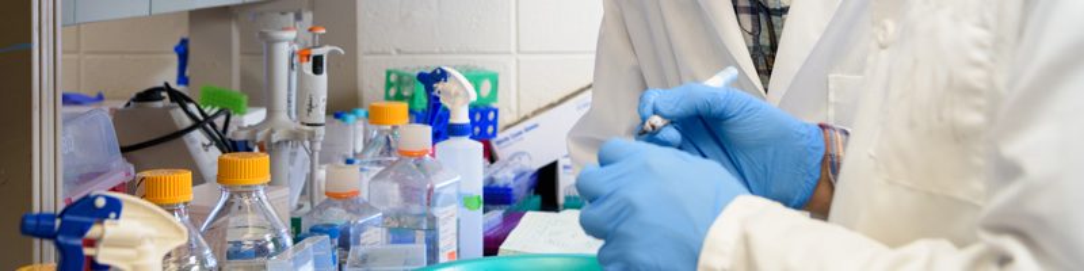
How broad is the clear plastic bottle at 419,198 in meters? 0.10 metres, roughly.
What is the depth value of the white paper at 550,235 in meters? 2.05 metres, roughly.
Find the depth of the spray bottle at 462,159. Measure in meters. The camera is 2.02 metres from the spray bottle at 462,159.
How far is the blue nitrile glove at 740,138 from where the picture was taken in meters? I'd say 1.58 metres.
